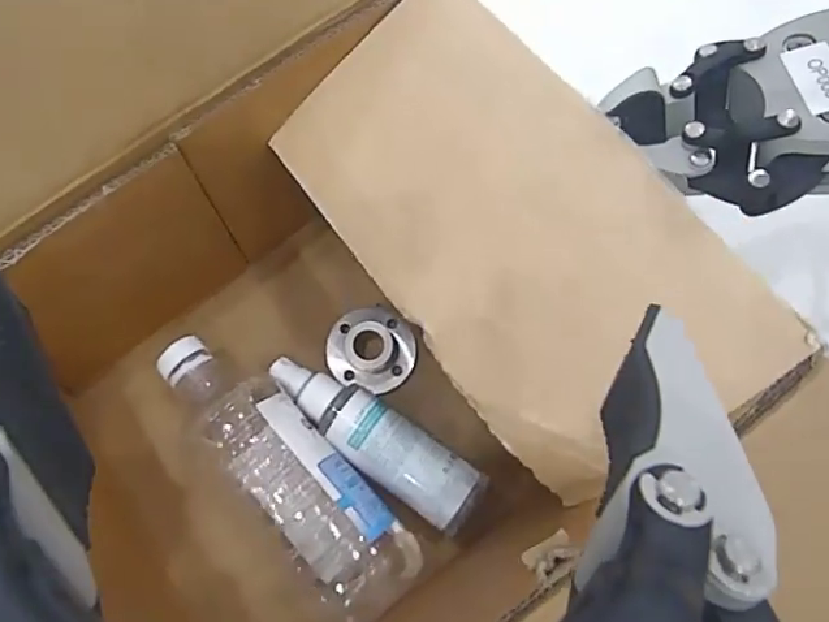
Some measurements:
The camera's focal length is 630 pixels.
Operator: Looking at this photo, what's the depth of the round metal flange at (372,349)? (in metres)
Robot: Roughly 0.367 m
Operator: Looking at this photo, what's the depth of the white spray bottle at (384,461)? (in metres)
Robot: Roughly 0.328 m
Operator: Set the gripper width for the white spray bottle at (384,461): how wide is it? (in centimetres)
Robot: Roughly 3.6 cm
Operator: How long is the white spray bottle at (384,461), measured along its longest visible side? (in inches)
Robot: Roughly 5.2 in
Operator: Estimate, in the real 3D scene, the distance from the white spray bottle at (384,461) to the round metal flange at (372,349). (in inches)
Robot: Roughly 2.7 in
